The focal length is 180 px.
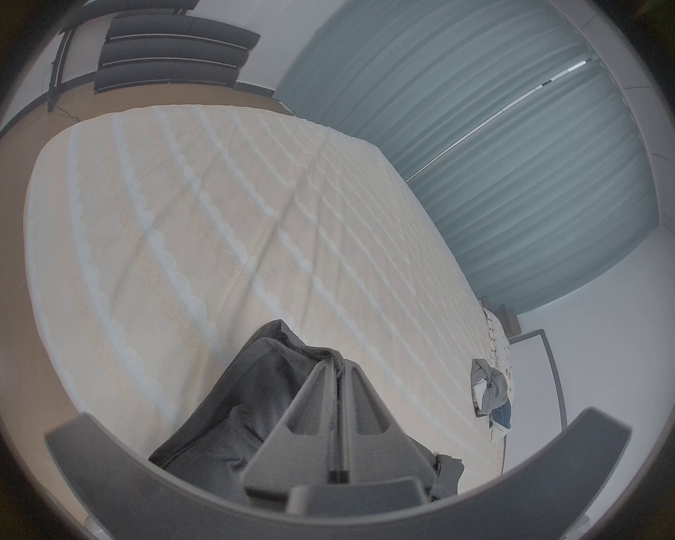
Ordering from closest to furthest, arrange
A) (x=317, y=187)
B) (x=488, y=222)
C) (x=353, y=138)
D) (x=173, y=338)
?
(x=173, y=338)
(x=317, y=187)
(x=353, y=138)
(x=488, y=222)

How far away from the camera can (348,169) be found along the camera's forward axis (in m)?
0.53

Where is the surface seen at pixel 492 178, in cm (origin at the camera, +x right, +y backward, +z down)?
(121.7, -104.8, -70.9)

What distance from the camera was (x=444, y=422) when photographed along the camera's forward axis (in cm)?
31.6

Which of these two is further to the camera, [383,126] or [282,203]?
[383,126]

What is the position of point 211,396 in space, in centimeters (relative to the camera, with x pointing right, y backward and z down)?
(-10.8, -11.9, 11.0)

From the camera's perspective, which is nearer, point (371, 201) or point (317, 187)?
point (317, 187)

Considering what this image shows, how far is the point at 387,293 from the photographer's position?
37.2 centimetres

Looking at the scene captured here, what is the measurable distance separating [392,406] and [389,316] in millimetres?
163

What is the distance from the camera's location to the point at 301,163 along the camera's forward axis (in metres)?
0.37

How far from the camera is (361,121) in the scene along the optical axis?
133.2 cm

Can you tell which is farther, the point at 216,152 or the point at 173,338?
the point at 216,152

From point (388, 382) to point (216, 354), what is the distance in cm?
25.9

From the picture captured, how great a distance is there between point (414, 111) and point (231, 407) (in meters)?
1.83

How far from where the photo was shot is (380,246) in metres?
0.43

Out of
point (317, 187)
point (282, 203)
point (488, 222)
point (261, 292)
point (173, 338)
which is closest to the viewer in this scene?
point (173, 338)

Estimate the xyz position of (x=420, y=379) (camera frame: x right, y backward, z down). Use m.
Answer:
(0.179, -0.328, 0.231)

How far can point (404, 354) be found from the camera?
1.070 ft

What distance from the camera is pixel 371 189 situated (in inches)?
22.72

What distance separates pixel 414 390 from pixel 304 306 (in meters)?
0.28

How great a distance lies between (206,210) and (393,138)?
63.71 inches

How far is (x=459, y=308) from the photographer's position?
0.73 meters

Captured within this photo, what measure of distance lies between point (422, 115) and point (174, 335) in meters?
1.80
